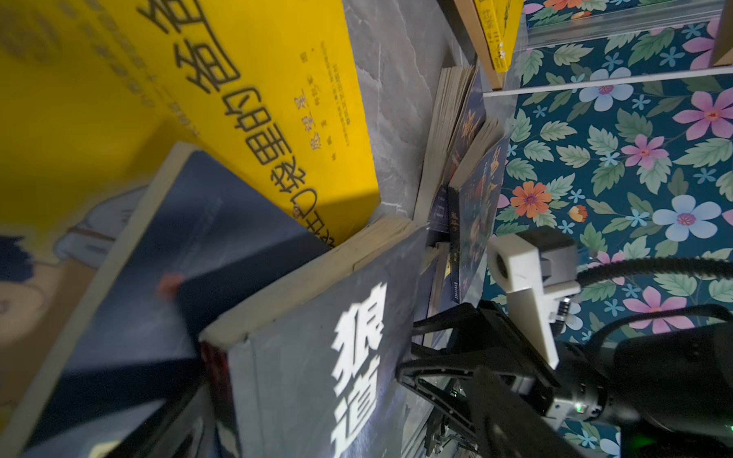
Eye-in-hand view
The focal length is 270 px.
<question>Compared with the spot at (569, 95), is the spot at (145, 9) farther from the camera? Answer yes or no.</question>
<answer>No.</answer>
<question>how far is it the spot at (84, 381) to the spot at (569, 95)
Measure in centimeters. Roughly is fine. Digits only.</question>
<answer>91</answer>
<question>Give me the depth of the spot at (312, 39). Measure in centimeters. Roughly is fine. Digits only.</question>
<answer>11</answer>
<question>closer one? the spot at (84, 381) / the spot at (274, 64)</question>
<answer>spot at (84, 381)</answer>
